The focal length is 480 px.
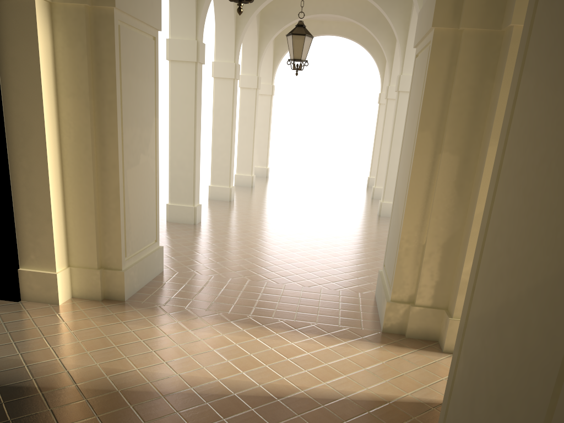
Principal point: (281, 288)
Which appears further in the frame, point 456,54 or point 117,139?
point 117,139

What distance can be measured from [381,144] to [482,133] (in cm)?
1302

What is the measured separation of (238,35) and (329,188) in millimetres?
7880

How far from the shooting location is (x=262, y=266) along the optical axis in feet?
28.6

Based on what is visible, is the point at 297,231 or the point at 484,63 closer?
the point at 484,63

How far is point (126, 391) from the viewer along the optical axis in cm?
451

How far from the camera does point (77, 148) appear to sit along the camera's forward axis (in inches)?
236

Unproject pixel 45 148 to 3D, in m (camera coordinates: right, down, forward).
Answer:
(-2.80, -1.66, 5.72)

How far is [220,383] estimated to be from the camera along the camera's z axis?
478 cm

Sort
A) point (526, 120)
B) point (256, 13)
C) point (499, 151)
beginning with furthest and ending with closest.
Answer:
point (256, 13), point (499, 151), point (526, 120)

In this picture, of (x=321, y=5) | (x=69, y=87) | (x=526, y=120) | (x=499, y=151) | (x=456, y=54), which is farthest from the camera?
(x=321, y=5)

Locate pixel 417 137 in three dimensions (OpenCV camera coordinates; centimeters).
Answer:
(156, -173, 556)

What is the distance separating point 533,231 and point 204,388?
3413 millimetres

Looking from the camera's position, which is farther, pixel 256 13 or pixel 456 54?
pixel 256 13

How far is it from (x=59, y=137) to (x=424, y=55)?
4.51 meters

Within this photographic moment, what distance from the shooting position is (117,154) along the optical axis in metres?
6.04

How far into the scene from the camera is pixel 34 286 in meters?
6.27

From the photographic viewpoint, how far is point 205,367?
5.07 metres

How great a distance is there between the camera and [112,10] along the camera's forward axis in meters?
5.53

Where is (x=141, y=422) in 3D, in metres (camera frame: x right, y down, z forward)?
(-1.19, 1.14, 4.08)

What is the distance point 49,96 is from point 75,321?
2.67m

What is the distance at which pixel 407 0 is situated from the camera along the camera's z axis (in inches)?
510

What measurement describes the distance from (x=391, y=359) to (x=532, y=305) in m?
3.70
